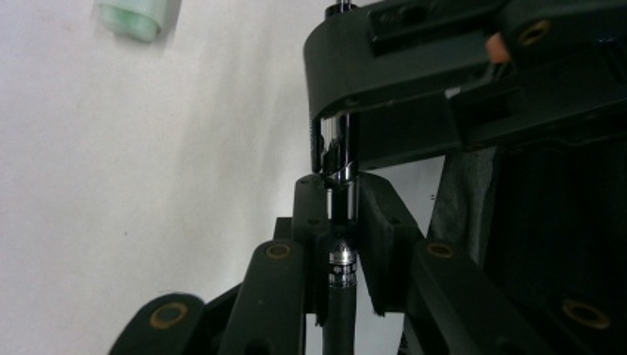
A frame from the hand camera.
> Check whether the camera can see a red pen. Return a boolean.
false
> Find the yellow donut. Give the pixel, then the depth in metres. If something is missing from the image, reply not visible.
not visible
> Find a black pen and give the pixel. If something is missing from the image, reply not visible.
column 339, row 296
